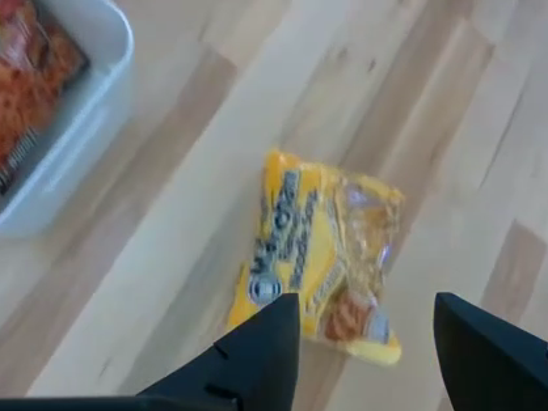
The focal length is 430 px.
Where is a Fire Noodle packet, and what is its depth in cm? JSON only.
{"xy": [331, 210], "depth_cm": 29.3}
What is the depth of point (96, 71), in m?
0.28
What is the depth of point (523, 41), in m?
0.43
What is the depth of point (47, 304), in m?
0.26
